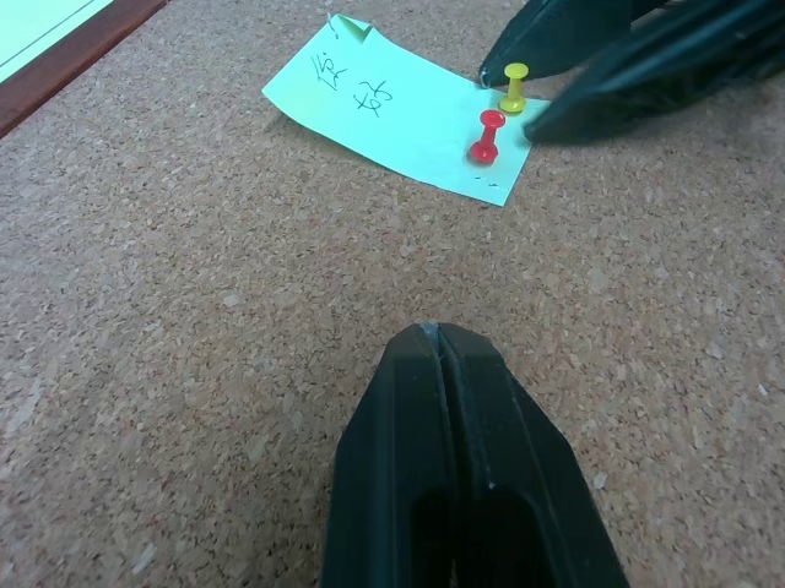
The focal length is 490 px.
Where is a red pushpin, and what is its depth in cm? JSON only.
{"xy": [483, 150], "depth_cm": 13.6}
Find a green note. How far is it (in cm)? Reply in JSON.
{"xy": [369, 94], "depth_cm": 15.1}
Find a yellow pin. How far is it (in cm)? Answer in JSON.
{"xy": [513, 103], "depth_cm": 14.8}
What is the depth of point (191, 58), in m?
0.17
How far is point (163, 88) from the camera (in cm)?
15.9
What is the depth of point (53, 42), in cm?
17.1
